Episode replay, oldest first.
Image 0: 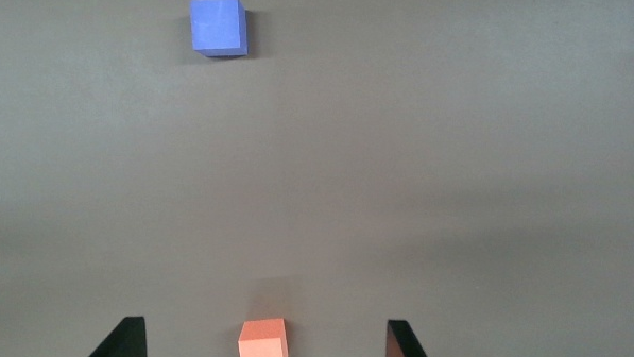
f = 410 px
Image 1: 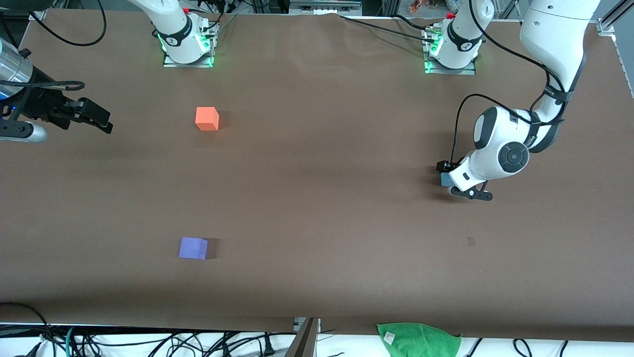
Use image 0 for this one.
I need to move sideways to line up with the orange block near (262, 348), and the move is 3.3 cm to the left.
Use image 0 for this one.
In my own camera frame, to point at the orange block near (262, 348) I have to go down.
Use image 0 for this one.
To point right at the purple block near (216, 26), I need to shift 8.5 cm to the left and 20.5 cm up.
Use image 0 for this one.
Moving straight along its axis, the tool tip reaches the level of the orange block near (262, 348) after 38.6 cm.
